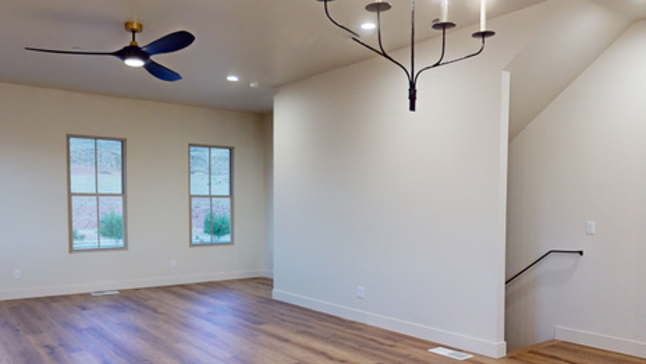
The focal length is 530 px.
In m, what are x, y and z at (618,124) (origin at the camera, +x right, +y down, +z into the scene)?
(2.59, -0.47, 4.76)

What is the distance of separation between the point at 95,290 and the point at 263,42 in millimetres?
4765

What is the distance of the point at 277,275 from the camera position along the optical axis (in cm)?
722

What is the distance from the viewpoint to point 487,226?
4519 millimetres

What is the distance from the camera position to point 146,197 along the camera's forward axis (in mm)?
8231

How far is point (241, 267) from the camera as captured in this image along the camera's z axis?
9220mm

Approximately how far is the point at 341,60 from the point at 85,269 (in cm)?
486

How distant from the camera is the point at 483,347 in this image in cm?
452

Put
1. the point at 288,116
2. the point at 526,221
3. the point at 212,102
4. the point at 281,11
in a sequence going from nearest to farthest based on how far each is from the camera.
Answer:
the point at 281,11, the point at 526,221, the point at 288,116, the point at 212,102

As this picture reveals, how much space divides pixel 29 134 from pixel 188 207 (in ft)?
8.24

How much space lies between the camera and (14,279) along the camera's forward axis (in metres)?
7.08

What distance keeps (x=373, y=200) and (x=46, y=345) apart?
351cm

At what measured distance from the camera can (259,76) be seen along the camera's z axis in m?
6.63

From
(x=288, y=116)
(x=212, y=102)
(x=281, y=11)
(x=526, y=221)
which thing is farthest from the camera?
(x=212, y=102)

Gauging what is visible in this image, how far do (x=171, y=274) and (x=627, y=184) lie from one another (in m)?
6.52

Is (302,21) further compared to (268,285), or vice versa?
(268,285)

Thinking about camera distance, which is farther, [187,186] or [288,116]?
[187,186]

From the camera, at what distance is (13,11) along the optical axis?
4.40m

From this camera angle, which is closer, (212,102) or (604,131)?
(604,131)

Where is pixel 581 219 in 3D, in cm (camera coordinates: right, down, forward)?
(241, 38, 498)

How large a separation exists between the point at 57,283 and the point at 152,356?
12.4 feet

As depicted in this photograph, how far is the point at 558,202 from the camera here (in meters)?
5.14

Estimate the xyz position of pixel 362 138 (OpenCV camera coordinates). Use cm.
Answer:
(42, -44, 585)
